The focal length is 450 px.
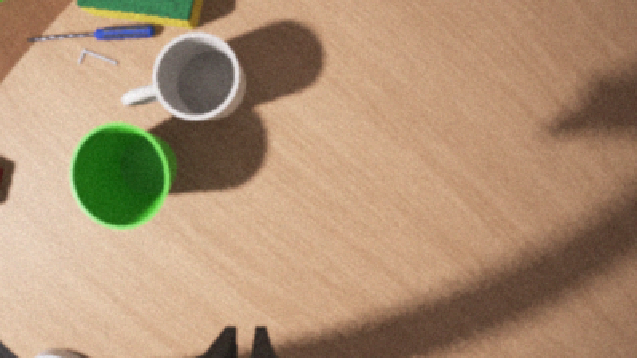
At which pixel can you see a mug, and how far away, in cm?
(193, 79), 38.6 cm

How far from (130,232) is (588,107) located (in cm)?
49.6

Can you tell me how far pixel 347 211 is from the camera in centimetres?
41.9

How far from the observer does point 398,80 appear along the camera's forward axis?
408 mm

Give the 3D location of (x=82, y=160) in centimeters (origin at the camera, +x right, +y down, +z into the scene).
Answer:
(-18.5, -1.3, 32.0)

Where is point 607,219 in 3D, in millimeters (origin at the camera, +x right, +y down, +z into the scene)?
(339, 50, 452)

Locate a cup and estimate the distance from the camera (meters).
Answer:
(122, 175), 0.390 meters

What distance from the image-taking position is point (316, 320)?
430mm

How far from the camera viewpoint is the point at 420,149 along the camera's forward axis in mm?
418

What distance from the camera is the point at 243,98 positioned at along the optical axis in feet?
1.300

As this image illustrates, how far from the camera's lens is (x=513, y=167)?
43.0 centimetres

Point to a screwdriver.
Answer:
(109,34)

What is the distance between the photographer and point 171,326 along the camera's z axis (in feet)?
1.368

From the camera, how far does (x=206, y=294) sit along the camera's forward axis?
416 mm
